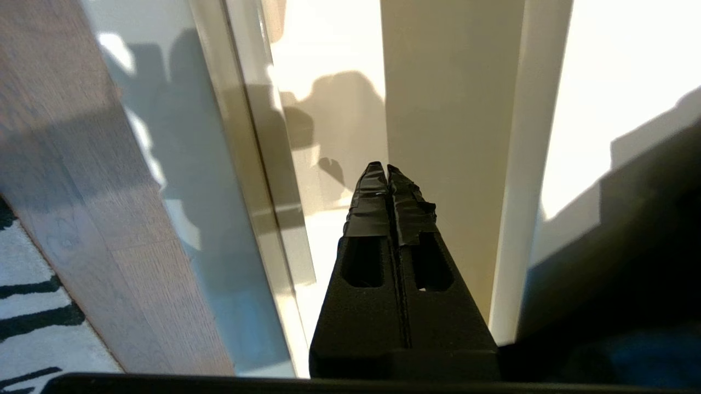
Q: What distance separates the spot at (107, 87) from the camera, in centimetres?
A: 44.0
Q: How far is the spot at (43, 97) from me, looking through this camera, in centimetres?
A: 42.4
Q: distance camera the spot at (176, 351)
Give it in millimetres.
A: 644
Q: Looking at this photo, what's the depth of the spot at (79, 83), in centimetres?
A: 42.7
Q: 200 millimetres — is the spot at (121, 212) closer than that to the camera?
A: no
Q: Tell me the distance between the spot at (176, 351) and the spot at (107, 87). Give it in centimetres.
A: 46.9
